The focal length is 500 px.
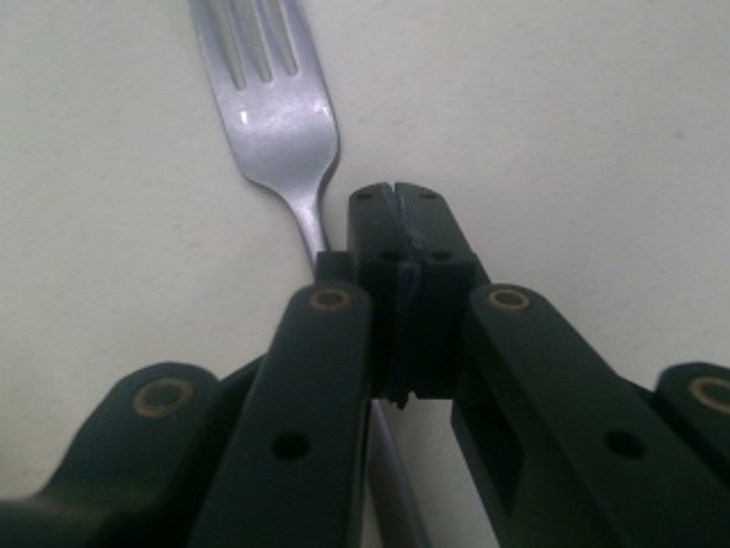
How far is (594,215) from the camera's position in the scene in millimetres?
115

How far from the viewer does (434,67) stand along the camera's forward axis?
0.366 ft

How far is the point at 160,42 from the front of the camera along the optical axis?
107 mm

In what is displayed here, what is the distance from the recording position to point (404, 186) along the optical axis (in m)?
0.110

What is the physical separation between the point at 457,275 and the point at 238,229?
2.05 inches

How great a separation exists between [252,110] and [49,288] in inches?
2.32

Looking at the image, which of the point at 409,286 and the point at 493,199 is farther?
the point at 493,199

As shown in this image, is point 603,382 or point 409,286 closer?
point 603,382

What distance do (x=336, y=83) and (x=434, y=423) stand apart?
0.079 m

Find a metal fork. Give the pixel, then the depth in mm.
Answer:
(274, 108), 109 mm

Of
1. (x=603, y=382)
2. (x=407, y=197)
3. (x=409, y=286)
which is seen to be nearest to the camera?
(x=603, y=382)

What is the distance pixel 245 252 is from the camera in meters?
0.109

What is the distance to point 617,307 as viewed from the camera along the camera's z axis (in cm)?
11.6

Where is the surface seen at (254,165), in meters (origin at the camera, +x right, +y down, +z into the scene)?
(-0.024, -0.024, 0.109)

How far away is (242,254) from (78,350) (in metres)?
0.042

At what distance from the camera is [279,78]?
109 millimetres

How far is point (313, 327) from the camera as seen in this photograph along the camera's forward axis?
0.071 meters

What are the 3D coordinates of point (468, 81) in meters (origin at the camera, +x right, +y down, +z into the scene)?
(0.023, -0.044, 0.112)
